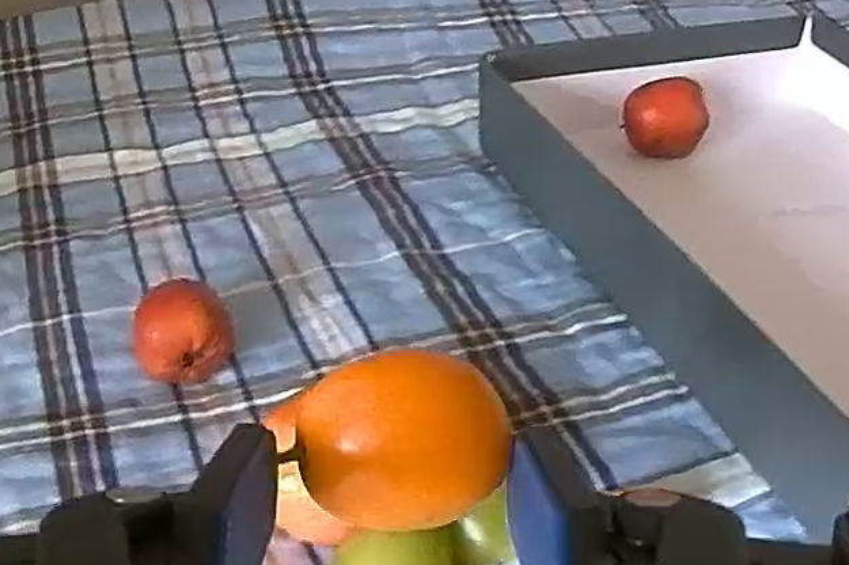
- Can you tell me if the red fruit at (181,326) is right or left of the orange at (408,431) in this shot?
- Left.
- Can you confirm whether the red fruit at (181,326) is wider than 6.3 centimeters?
- No.
- Is the orange at (408,431) narrow enough to fit between fingers with a 6.6 centimeters opening?
- Yes.
